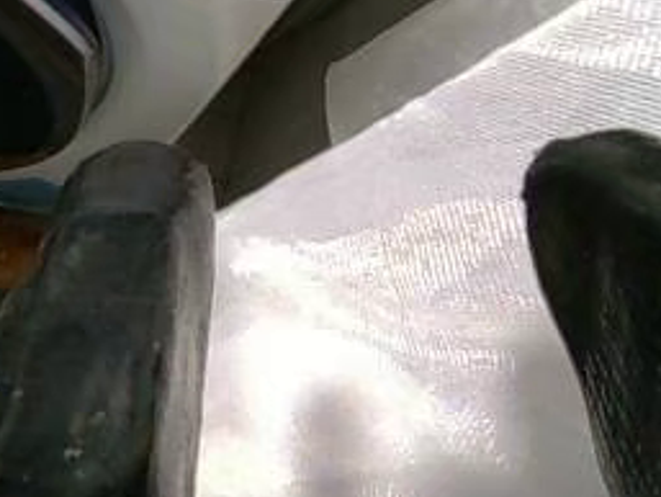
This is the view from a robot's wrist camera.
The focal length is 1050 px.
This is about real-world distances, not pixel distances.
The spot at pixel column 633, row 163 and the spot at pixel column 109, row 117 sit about 39.9cm from each other.
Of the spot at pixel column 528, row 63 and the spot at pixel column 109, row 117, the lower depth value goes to the spot at pixel column 528, row 63.
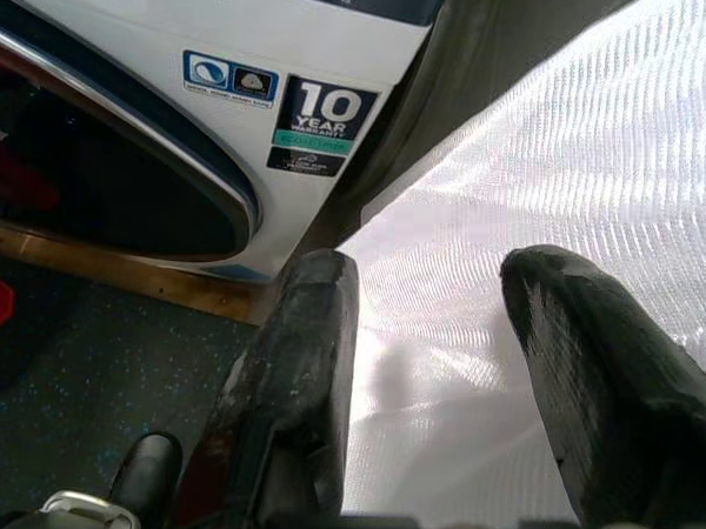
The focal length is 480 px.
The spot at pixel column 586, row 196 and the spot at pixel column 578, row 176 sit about 0.8cm from each other.
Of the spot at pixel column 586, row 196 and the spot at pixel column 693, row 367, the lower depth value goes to the spot at pixel column 693, row 367.
